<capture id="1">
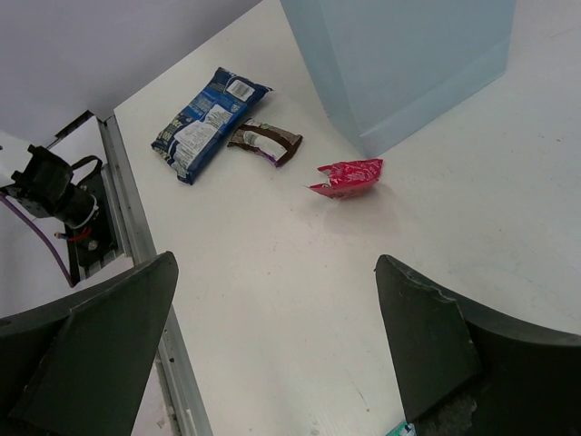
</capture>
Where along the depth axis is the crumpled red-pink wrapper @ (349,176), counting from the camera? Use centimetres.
43
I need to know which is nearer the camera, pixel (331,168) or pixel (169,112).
pixel (331,168)
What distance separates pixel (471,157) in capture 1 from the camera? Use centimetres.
41
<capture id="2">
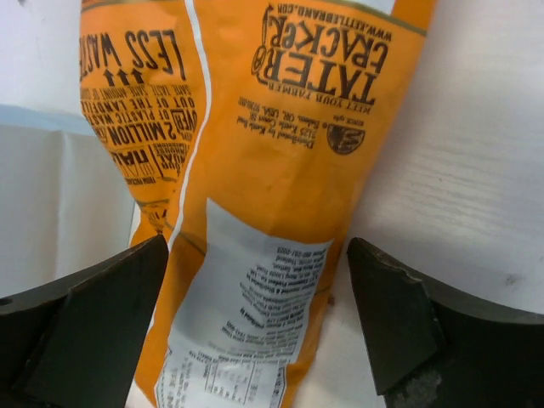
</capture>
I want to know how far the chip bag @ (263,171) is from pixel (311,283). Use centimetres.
5
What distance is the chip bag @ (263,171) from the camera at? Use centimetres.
11
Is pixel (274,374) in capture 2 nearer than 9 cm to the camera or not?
no
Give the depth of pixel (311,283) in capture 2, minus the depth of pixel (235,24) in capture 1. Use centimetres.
-64
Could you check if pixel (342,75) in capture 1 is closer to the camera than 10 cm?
no
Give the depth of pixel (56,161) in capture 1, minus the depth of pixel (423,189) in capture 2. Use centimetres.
40
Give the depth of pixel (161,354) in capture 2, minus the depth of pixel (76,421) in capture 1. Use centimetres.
8
